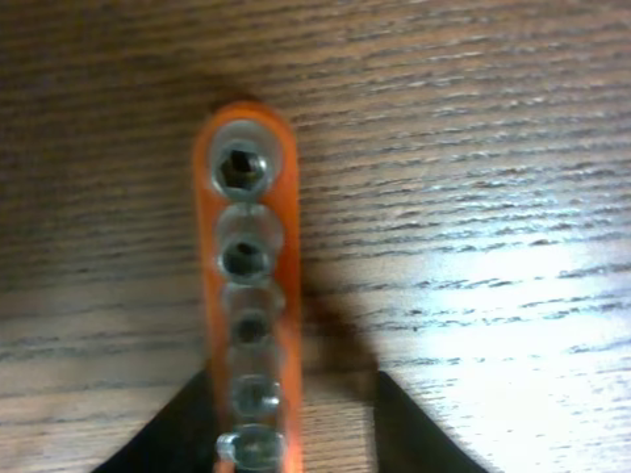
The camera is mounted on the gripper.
[request] how far away is point (x=29, y=65) from the camera in this shot
A rough figure will do. Reply in plain English.
[reply] From the lens, point (x=29, y=65) is about 7 centimeters away.
[request] distance from camera to point (x=136, y=268)? A rough figure will do. Reply in plain English.
[reply] Along the camera's viewing axis, point (x=136, y=268) is 8 centimeters out.
[request] please estimate depth for point (x=201, y=188)
A rough figure will do. Reply in plain English.
[reply] Point (x=201, y=188) sits 8 centimeters from the camera.
